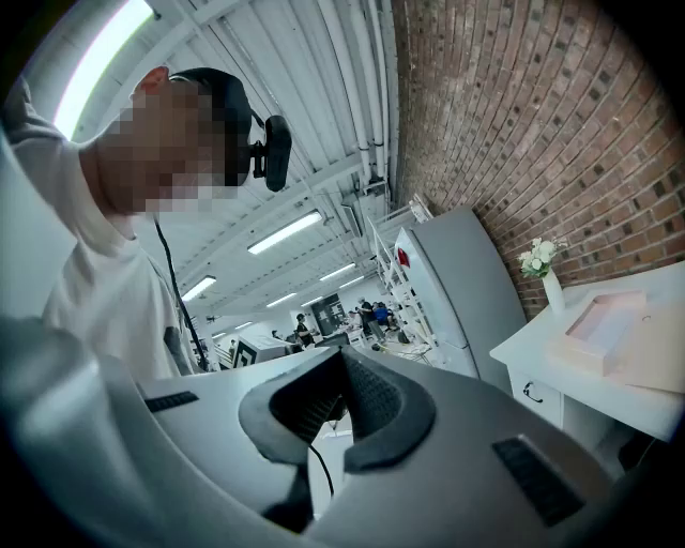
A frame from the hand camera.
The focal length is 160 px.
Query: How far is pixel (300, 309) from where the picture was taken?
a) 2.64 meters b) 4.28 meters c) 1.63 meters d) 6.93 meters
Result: b
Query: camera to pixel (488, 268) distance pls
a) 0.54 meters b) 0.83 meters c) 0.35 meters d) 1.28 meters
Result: b
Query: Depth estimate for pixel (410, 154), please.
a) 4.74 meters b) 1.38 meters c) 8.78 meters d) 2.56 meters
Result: b
